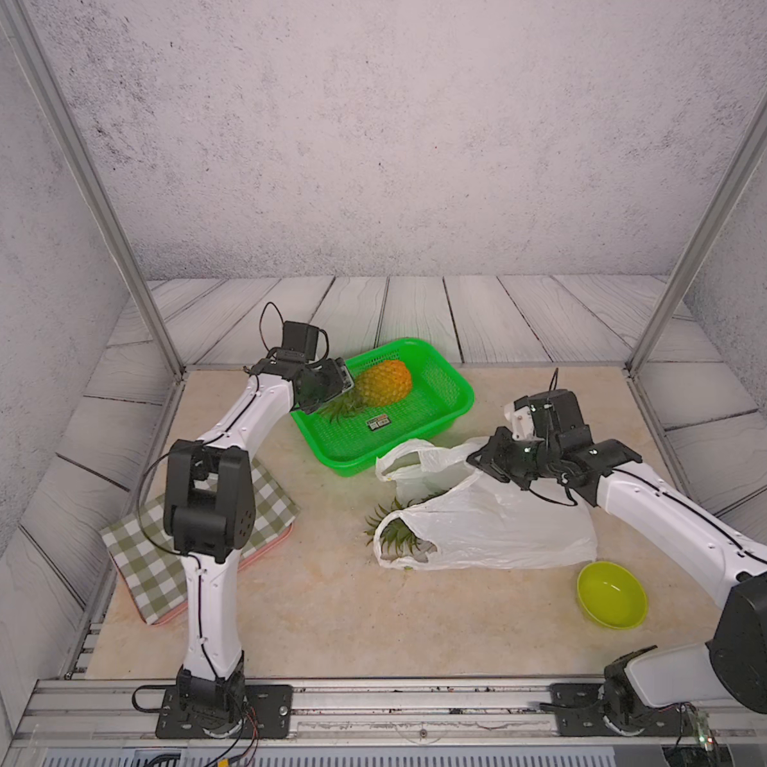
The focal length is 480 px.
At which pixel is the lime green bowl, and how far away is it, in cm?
(611, 595), 85.4 cm
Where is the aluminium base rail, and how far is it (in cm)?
(325, 712), 75.9 cm
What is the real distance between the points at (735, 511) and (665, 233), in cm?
56.9
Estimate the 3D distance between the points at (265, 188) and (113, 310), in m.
0.41
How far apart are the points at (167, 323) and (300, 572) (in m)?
0.68
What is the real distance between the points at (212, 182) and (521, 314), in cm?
73.0
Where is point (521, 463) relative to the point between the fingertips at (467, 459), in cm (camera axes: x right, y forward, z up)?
5.9, -11.8, 0.7
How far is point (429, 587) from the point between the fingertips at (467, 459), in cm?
24.7
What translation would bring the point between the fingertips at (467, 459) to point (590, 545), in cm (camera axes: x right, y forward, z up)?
22.5, 2.4, -15.8
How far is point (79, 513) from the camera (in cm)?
86.3
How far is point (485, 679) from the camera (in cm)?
78.7
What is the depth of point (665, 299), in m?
1.10
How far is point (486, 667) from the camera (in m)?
0.80
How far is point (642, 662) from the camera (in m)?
0.62
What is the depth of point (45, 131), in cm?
79.9
